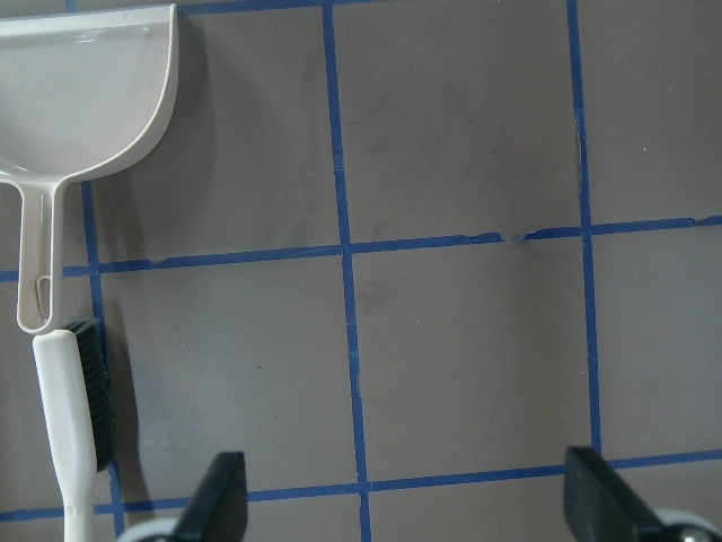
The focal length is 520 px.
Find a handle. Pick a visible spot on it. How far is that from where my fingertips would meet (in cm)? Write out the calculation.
Where the fingertips would meet: pixel (403, 463), depth ≈ 16.0 cm
Handle: pixel (41, 226), depth ≈ 44.7 cm
Ahead = object depth - fingertip depth = 44.7 - 16.0 = 28.7 cm
Right of the fingertips ≈ -29.2 cm
Down from the fingertips ≈ -9.5 cm
Straight-line distance = √(ahead² + right² + down²) = √(28.7² + (-29.2)² + (-9.5)²) = 42.0 cm
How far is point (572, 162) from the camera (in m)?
0.512
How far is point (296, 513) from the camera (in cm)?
52.4
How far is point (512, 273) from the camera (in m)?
0.516
